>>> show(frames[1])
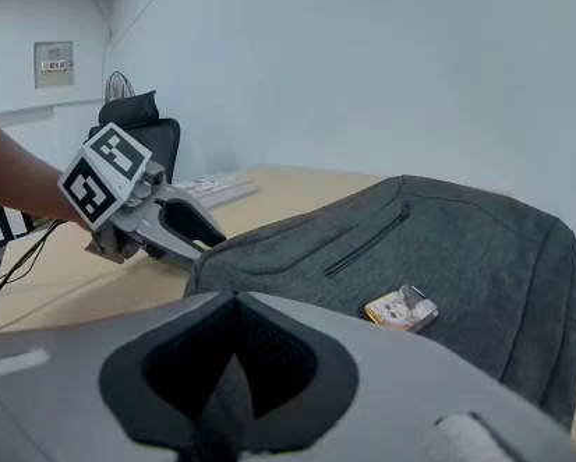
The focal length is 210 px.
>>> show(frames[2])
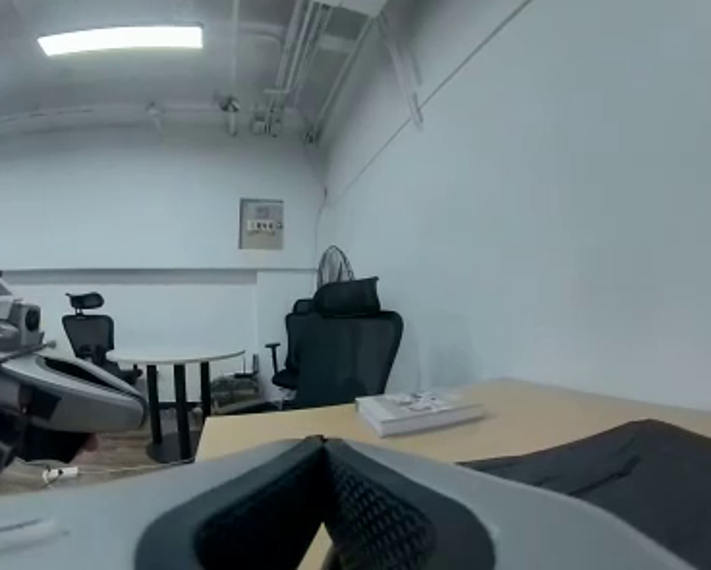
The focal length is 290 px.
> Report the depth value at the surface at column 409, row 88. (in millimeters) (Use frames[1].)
583 mm.
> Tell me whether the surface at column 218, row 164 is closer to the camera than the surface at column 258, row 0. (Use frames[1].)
No.
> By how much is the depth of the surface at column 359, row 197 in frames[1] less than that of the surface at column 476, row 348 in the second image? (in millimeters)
820 mm.
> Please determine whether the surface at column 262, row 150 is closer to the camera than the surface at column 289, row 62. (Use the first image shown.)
No.
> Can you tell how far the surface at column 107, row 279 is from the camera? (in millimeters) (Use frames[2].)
2195 mm.
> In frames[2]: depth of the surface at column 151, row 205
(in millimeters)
2346 mm.
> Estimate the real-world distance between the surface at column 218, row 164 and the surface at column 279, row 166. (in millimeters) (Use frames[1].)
453 mm.
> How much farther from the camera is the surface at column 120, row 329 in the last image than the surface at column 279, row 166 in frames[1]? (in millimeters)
1308 mm.
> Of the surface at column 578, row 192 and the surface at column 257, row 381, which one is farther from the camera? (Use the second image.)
The surface at column 257, row 381.
